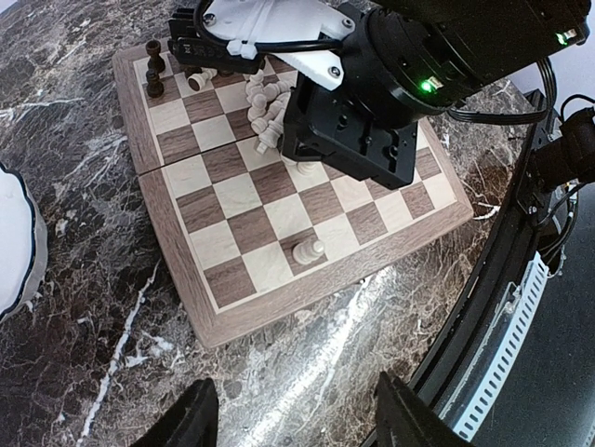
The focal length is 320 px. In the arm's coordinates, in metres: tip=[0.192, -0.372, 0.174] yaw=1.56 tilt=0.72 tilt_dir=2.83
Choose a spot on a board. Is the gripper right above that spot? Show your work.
Board: pixel (232, 209)
Where the gripper would land: (246, 344)
Error right in the image ≈ -0.014 m
Error up in the image ≈ 0.104 m
Image right, in the arm's axes = (cos(yaw), sin(yaw)) = (cos(1.56), sin(1.56)) = (0.011, 1.000)
Image up, in the arm's axes = (-sin(yaw), cos(yaw)) = (-1.000, 0.011)
Move = error right · image right + error up · image up = -0.014 · (0.011, 1.000) + 0.104 · (-1.000, 0.011) = (-0.104, -0.013) m
New position = tip + move = (0.192, -0.372) + (-0.104, -0.013) = (0.088, -0.385) m
Distance to move = √((-0.104)² + (-0.013)²) = 0.105 m
Lined up (within 0.02 m)? 0.105 ≥ 0.02, so no
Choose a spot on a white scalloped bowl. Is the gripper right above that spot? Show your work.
White scalloped bowl: pixel (23, 232)
Where the gripper would land: (246, 344)
Error right in the image ≈ -0.179 m
Error up in the image ≈ 0.074 m
Image right, in the arm's axes = (cos(yaw), sin(yaw)) = (cos(1.56), sin(1.56)) = (0.011, 1.000)
Image up, in the arm's axes = (-sin(yaw), cos(yaw)) = (-1.000, 0.011)
Move = error right · image right + error up · image up = -0.179 · (0.011, 1.000) + 0.074 · (-1.000, 0.011) = (-0.076, -0.178) m
New position = tip + move = (0.192, -0.372) + (-0.076, -0.178) = (0.116, -0.550) m
Distance to move = √((-0.076)² + (-0.178)²) = 0.194 m
Lined up (within 0.02 m)? 0.194 ≥ 0.02, so no
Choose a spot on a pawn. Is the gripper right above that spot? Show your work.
Pawn: pixel (307, 251)
Where the gripper would land: (246, 344)
Error right in the image ≈ 0.043 m
Error up in the image ≈ 0.071 m
Image right, in the arm's axes = (cos(yaw), sin(yaw)) = (cos(1.56), sin(1.56)) = (0.011, 1.000)
Image up, in the arm's axes = (-sin(yaw), cos(yaw)) = (-1.000, 0.011)
Move = error right · image right + error up · image up = 0.043 · (0.011, 1.000) + 0.071 · (-1.000, 0.011) = (-0.071, 0.044) m
New position = tip + move = (0.192, -0.372) + (-0.071, 0.044) = (0.121, -0.328) m
Distance to move = √((-0.071)² + 0.044²) = 0.084 m
Lined up (within 0.02 m)? 0.084 ≥ 0.02, so no
